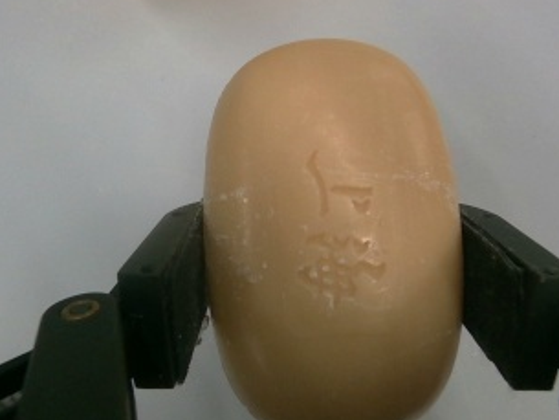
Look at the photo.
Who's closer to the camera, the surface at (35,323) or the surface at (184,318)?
The surface at (184,318)
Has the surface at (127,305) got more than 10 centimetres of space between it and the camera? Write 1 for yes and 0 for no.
0
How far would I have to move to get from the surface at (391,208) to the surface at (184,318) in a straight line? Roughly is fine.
4 centimetres
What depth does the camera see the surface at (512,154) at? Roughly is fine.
15 centimetres
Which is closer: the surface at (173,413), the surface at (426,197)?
The surface at (426,197)
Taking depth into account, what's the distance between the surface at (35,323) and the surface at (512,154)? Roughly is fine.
18 centimetres
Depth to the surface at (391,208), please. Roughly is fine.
7 centimetres
